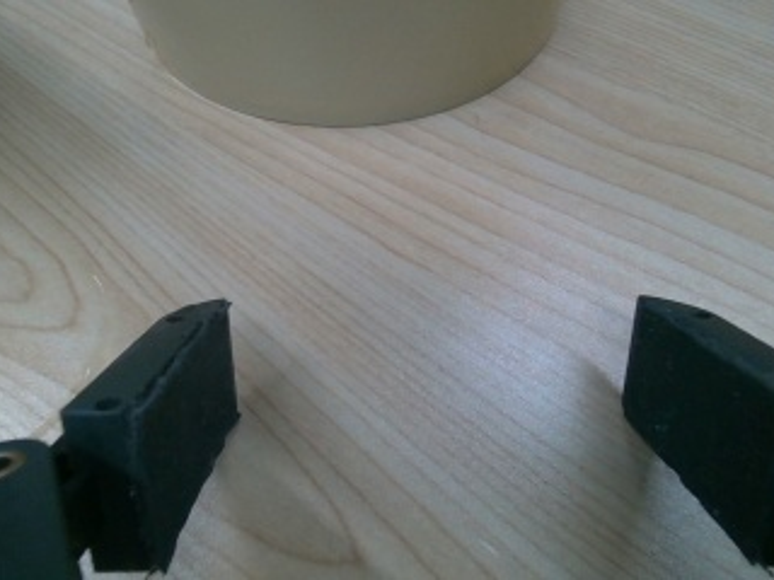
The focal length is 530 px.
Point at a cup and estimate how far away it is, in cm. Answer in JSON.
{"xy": [339, 64], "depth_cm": 12.2}
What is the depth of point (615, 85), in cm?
14.8
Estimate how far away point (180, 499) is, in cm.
6.5
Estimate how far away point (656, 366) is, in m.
0.082
